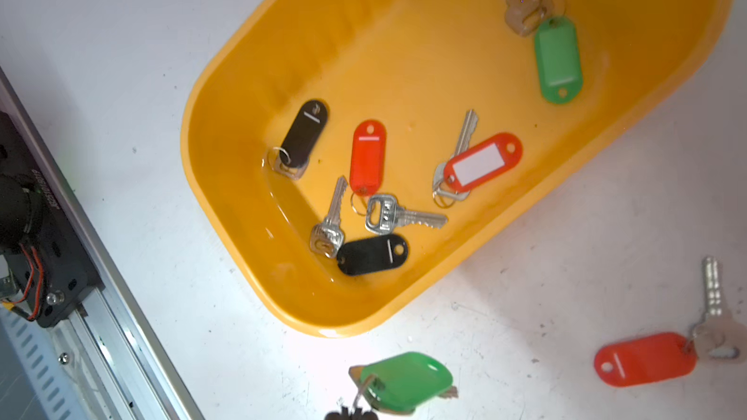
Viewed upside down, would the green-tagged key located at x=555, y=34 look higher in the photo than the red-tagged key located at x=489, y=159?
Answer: no
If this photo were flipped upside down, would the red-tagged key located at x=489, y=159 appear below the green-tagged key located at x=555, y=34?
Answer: no
